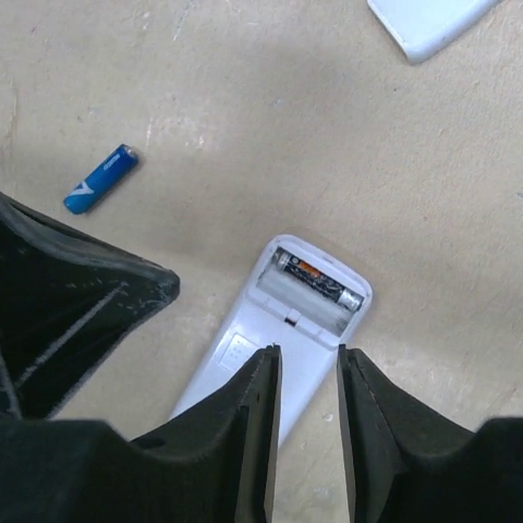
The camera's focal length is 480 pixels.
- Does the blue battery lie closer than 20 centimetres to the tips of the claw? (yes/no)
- yes
